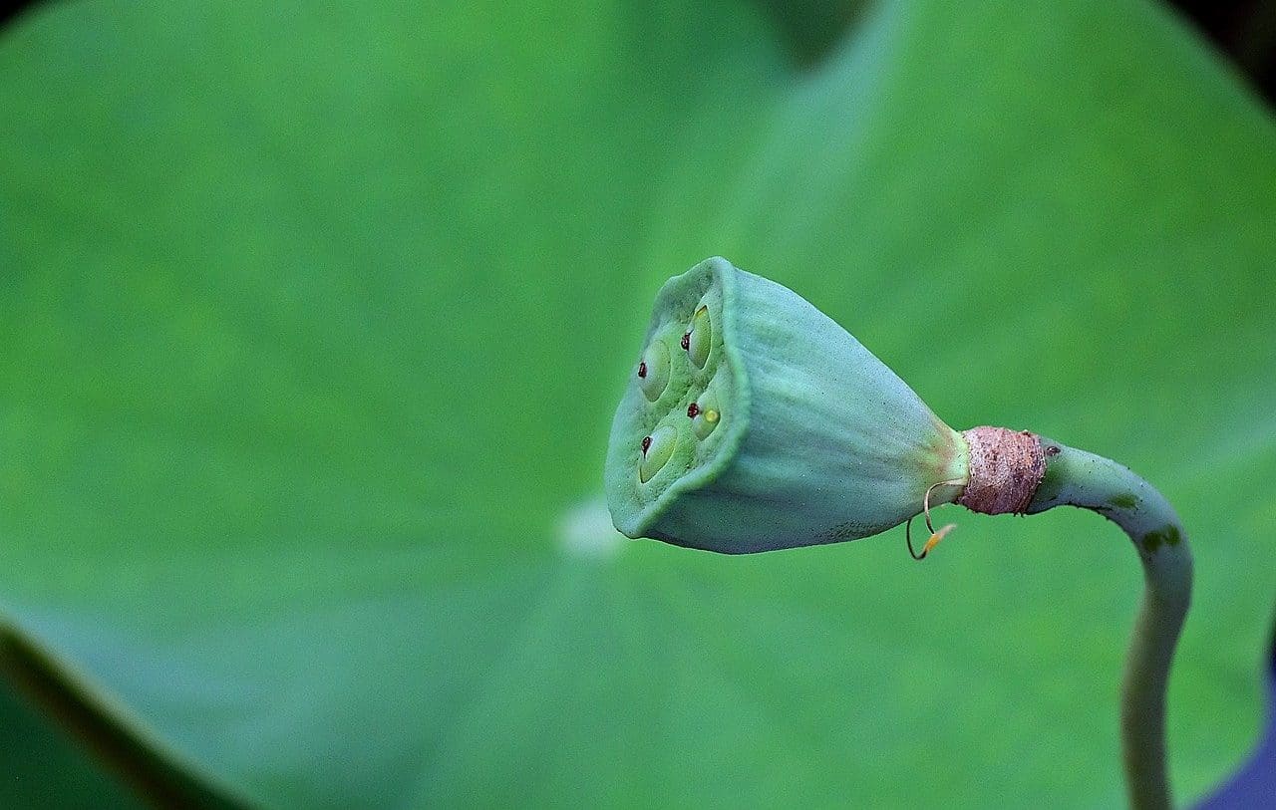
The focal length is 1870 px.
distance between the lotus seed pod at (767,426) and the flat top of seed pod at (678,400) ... 2.8 cm
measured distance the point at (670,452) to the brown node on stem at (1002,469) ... 5.8 cm
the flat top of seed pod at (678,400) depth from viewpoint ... 32.8 cm
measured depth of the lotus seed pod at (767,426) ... 30.4 cm
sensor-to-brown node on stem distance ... 32.3 cm
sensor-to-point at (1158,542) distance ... 34.1 cm
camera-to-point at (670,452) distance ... 31.7 cm
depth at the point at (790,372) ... 31.0 cm
